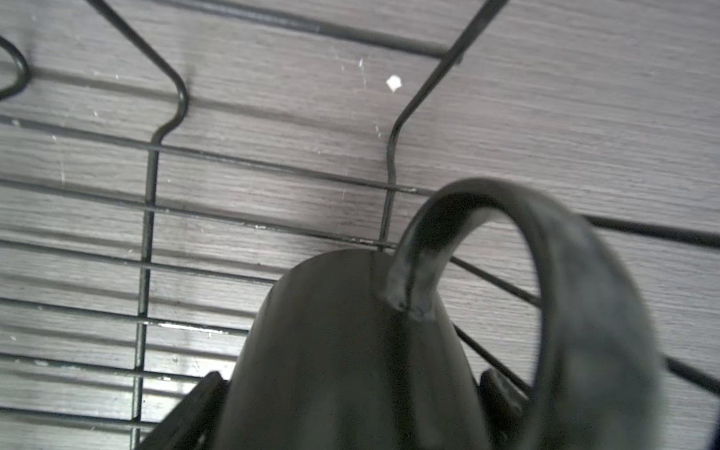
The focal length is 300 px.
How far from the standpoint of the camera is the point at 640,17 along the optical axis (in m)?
0.17

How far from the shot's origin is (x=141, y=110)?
14.5 cm

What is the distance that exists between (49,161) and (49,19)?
64mm

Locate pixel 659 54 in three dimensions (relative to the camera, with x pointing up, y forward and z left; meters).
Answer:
(0.090, 0.171, -0.168)

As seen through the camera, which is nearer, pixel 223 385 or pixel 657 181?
pixel 223 385

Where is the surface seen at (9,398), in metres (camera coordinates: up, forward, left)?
(-0.090, 0.161, 0.195)

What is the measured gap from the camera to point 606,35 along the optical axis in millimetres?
166

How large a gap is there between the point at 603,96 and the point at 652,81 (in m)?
0.03

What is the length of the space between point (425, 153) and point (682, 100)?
15.3 centimetres

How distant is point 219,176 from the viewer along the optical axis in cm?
15.5

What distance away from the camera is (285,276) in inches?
4.32

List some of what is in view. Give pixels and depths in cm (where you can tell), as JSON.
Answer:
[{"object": "black mug", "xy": [344, 362], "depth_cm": 7.0}, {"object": "rack wires", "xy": [151, 204]}]

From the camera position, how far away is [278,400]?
0.07 meters

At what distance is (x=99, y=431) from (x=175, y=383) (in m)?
0.05

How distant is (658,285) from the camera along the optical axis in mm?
192

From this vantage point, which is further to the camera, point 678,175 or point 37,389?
point 678,175

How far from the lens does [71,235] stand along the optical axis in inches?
5.94

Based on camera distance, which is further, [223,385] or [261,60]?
[261,60]
